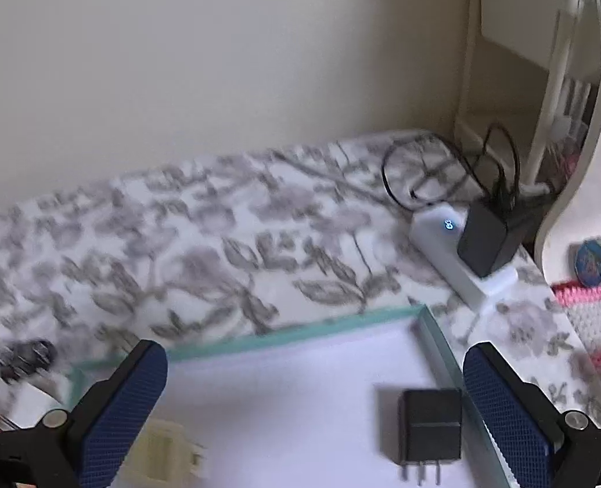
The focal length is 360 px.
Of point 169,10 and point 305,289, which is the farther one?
point 169,10

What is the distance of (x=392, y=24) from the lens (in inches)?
17.16

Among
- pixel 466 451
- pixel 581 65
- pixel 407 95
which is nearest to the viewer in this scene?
pixel 466 451

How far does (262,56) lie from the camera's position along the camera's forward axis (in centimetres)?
44.3

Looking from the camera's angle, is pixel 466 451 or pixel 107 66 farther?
pixel 107 66

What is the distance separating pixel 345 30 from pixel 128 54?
0.306 meters

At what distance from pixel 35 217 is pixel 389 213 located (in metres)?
0.512

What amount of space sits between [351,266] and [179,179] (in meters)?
0.274

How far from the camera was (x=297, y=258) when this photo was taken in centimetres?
34.8

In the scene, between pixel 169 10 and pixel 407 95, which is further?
pixel 407 95

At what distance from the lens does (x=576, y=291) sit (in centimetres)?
29.4

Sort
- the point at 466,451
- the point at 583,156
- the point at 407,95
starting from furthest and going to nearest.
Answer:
the point at 407,95, the point at 583,156, the point at 466,451

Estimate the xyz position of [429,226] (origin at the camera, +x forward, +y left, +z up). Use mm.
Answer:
(328, -124, 16)

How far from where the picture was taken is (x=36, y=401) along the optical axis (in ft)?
0.718

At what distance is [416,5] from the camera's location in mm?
418

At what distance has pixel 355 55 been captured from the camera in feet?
1.517

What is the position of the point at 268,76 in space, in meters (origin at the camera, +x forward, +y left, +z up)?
(0.464, 0.046, 0.235)

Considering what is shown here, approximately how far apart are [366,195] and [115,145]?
373 mm

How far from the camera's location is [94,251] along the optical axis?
1.238 ft

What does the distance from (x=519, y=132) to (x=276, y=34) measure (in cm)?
43.1

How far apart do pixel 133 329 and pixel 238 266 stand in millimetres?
120

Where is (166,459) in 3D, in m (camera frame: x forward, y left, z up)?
(0.193, 0.089, -0.142)

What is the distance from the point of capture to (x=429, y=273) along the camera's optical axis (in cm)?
32.4
